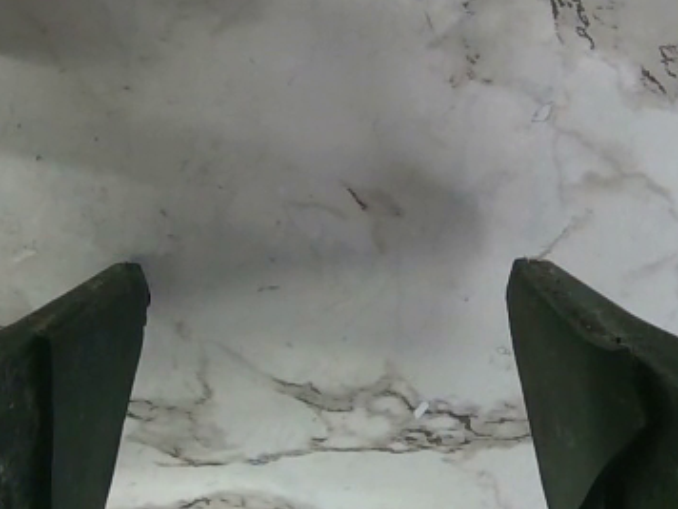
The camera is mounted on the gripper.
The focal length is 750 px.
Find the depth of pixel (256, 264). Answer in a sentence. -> In this image, the depth of pixel (256, 264) is roughly 160 mm.
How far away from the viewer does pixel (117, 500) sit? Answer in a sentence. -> Pixel (117, 500) has a depth from the camera of 186 mm.
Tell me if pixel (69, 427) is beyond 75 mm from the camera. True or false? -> true
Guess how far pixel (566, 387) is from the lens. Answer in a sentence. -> As far as I can tell, pixel (566, 387) is 113 mm from the camera.
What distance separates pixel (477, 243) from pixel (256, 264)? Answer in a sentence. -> The direct distance between pixel (477, 243) and pixel (256, 264) works out to 50 mm.
